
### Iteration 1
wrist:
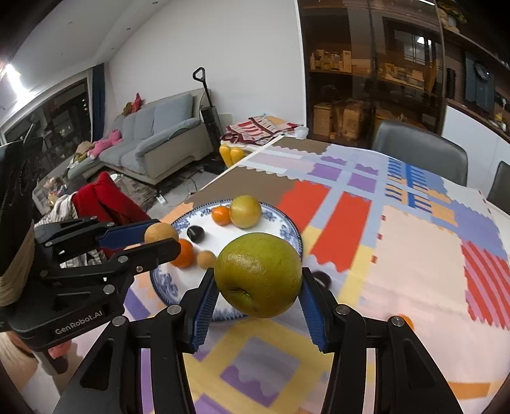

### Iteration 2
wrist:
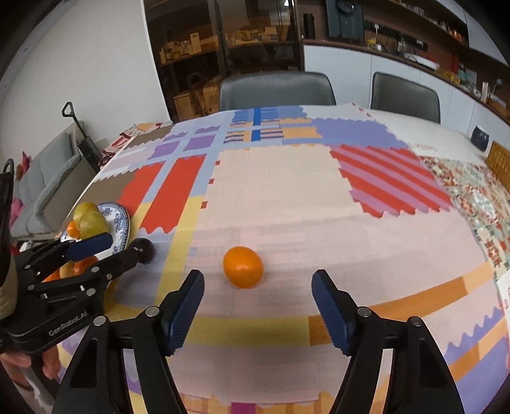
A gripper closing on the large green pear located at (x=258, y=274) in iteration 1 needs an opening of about 4.5 centimeters.
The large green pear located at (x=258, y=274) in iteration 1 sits 8.5 centimeters from the camera.
